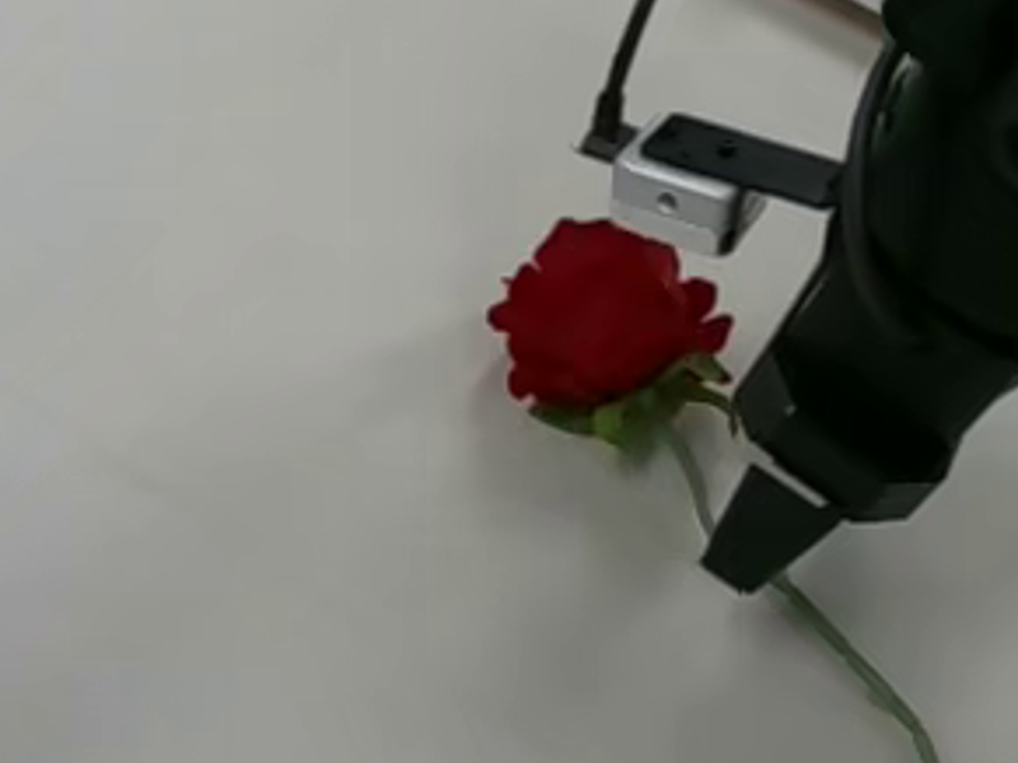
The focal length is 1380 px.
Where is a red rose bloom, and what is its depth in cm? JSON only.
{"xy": [582, 316], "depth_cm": 48.7}
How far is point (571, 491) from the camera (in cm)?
49.5
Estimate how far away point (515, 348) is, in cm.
49.5
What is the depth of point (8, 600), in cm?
40.8
